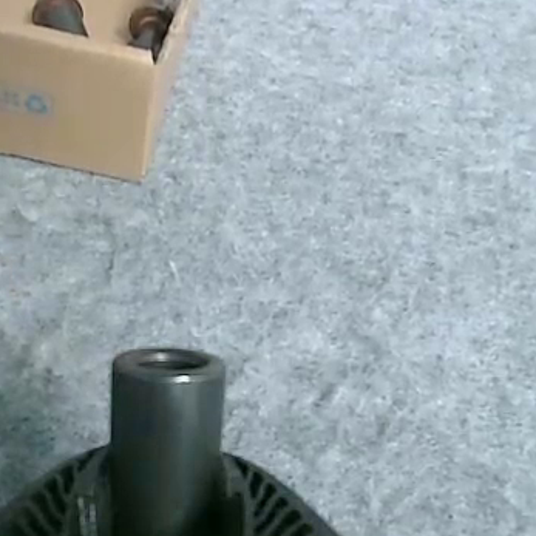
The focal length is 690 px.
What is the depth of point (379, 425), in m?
0.208
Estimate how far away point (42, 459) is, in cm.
18.8
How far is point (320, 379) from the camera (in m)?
0.215
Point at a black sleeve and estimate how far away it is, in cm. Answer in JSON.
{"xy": [169, 428], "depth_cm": 11.0}
